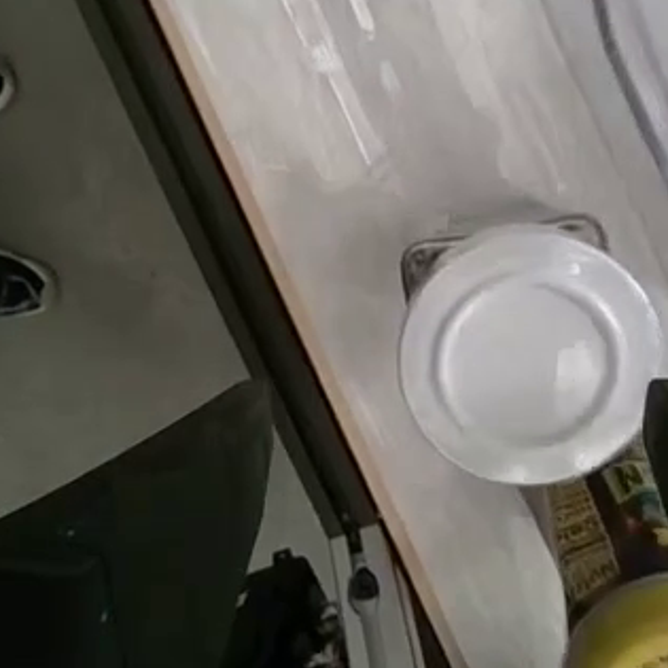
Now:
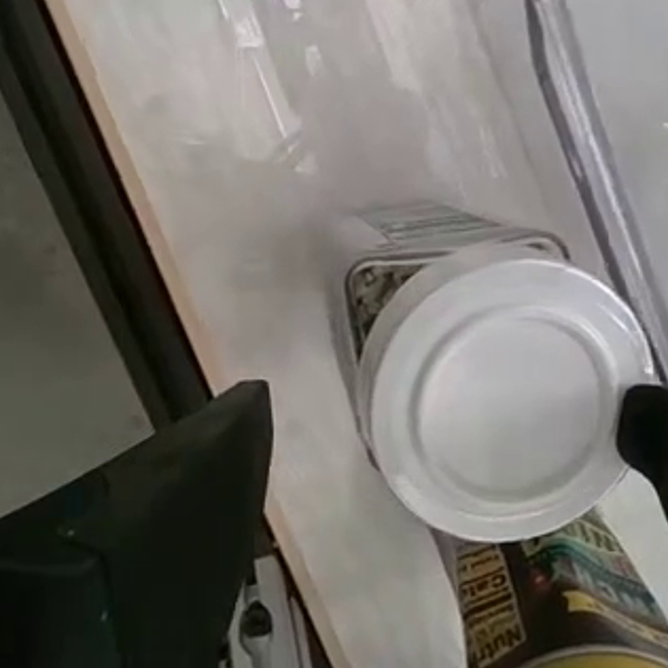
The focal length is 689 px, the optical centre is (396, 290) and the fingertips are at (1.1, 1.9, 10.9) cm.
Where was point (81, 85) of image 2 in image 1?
[197, 107]
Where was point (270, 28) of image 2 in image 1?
[346, 50]
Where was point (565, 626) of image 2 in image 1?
[655, 558]
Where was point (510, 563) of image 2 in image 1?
[601, 510]
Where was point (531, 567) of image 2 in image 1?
[621, 511]
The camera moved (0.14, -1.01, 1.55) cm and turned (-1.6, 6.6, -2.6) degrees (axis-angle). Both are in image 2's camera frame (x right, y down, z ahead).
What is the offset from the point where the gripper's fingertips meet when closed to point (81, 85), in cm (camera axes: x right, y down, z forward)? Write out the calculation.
Match in image 1: (197, 107)
Lens distortion: small, but the shift is too small to rely on once the turn is undone
Estimated depth ≈ 20.2 cm
Right of the camera = (x − centre x) × depth / focal length = (81 − 396) × 20.2 / 689 = -9.2 cm
Down from the camera = (y − centre y) × depth / focal length = (85 − 290) × 20.2 / 689 = -6.0 cm
From the fingertips = (right, down, depth) − fingertips = (-9.2, -6.0, 20.2) − (1.1, 1.9, 10.9) = (-10.3, -7.9, 9.3) cm
Would the fingertips close on that exact spot? no
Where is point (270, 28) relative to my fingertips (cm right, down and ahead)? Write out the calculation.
Match in image 1: (346, 50)
Lens distortion: small
Corrected for the turn = (346, 50) rotated by (1.6, -6.6, 2.6) degrees = (276, 21)
Shift in y = 21 − 28 = -7 px, too small to triangulate
Estimated depth ≈ 20.6 cm
Right of the camera = (x − centre x) × depth / focal length = (270 − 396) × 20.6 / 689 = -3.8 cm
Down from the camera = (y − centre y) × depth / focal length = (28 − 290) × 20.6 / 689 = -7.8 cm
From the fingertips = (right, down, depth) − fingertips = (-3.8, -7.8, 20.6) − (1.1, 1.9, 10.9) = (-4.9, -9.7, 9.7) cm
Would the fingertips close on that exact spot? no
